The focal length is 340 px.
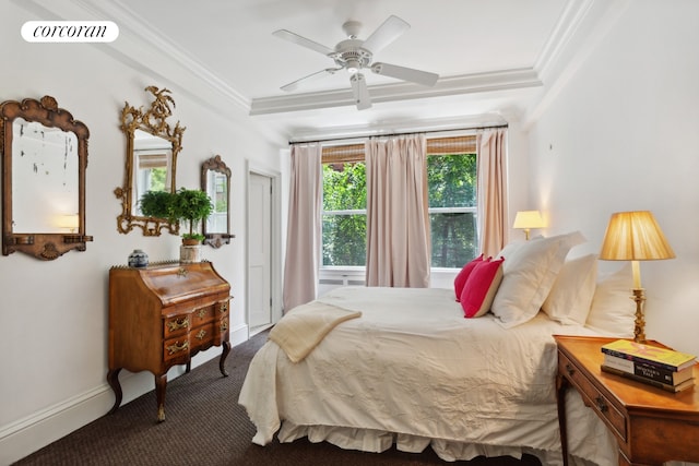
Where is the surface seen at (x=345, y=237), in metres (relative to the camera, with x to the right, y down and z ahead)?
(-0.06, 0.06, 5.03)

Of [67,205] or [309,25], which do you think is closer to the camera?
[67,205]

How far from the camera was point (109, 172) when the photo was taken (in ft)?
7.91

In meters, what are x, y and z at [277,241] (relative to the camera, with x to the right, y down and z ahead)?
(-1.00, 0.12, 4.79)

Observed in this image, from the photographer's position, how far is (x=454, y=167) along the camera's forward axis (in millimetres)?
4578

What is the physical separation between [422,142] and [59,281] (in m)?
3.89

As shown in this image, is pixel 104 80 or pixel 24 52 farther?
pixel 104 80

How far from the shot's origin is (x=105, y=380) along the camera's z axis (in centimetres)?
234

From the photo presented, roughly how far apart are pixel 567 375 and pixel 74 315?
2779 millimetres

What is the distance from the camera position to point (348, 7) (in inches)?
89.7

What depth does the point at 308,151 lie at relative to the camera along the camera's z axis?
191 inches

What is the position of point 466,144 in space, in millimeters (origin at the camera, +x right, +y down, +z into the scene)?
(1491, -1124, 4367)

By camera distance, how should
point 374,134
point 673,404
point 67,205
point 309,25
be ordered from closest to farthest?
point 673,404 → point 67,205 → point 309,25 → point 374,134

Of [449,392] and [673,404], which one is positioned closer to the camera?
[673,404]

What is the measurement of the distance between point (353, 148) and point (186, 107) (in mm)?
2257

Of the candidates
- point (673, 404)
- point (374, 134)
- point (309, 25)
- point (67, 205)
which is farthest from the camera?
point (374, 134)

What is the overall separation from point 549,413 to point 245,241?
10.8 feet

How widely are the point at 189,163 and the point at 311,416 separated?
8.00ft

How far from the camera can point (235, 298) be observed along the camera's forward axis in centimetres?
380

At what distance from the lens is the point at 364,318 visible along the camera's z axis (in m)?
2.12

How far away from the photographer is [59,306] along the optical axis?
2.08 m

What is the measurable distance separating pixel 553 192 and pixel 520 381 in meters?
2.17

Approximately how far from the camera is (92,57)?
7.52 feet
